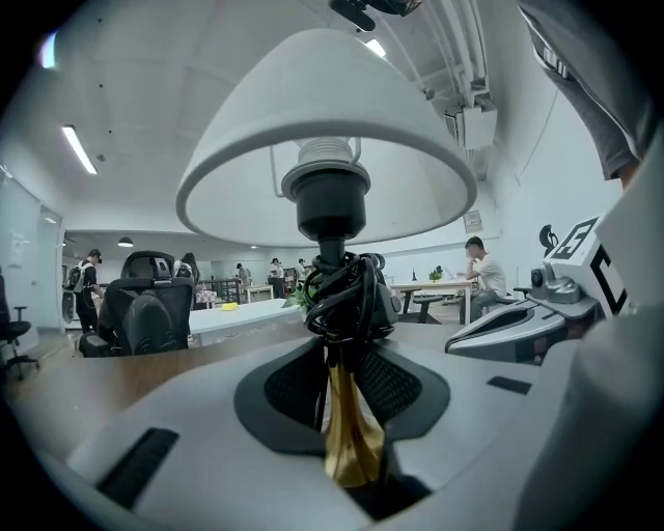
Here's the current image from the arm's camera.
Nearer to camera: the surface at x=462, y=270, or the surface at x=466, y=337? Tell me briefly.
The surface at x=466, y=337 is closer.
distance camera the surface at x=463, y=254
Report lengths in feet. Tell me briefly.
Maybe 11.5 ft.
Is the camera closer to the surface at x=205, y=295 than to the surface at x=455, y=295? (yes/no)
yes
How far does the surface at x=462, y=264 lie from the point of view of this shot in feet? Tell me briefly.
About 11.5 ft.
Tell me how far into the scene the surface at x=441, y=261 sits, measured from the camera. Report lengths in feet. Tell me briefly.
It's 12.6 ft away.
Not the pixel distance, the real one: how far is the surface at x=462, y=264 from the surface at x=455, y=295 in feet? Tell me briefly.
I get 3.3 ft.
